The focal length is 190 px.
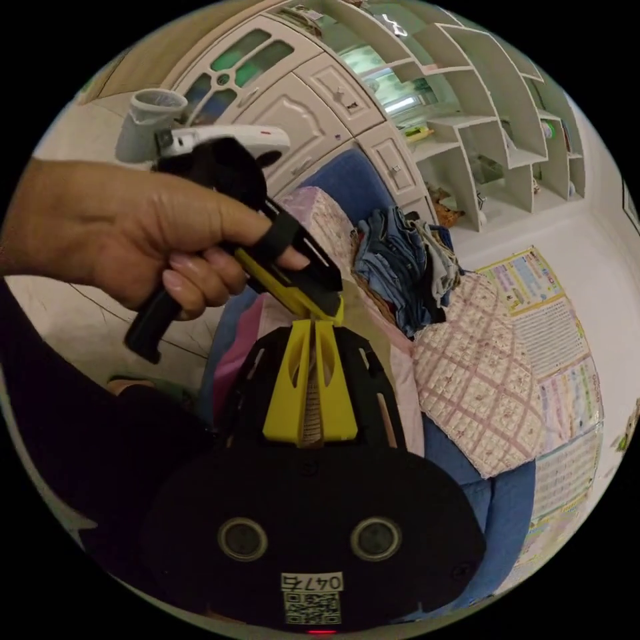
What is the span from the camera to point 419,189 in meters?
1.243

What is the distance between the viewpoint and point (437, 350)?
108.9cm

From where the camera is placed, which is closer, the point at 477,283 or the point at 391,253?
the point at 391,253

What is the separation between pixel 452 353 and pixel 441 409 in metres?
0.361

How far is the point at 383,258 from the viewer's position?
2.825 feet

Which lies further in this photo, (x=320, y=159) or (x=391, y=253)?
(x=320, y=159)

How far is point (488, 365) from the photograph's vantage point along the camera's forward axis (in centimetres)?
90.4

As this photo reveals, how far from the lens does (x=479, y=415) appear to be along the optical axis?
800mm

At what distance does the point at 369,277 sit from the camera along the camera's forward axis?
91.8 centimetres

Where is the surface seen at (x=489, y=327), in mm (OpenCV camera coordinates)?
(1172, -4, 1015)

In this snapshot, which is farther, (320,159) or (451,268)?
(320,159)

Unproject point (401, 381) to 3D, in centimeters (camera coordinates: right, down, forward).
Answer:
(43.6, 29.8, 96.5)

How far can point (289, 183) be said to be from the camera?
4.674 ft

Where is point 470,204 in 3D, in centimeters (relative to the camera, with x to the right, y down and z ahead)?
(170.0, -140.9, 147.5)

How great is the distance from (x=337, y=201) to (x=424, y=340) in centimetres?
106.3

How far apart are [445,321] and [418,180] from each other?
47.26 inches

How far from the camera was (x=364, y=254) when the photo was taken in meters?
0.873

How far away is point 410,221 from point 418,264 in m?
0.274

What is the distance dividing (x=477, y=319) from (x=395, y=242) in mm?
877

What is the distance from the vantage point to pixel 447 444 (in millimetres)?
827

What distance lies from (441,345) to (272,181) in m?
1.954
